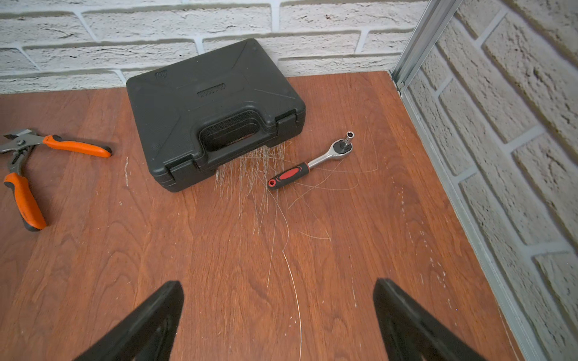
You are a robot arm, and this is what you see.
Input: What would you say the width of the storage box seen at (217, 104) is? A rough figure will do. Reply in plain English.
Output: The estimated width of the storage box seen at (217, 104) is 23 cm.
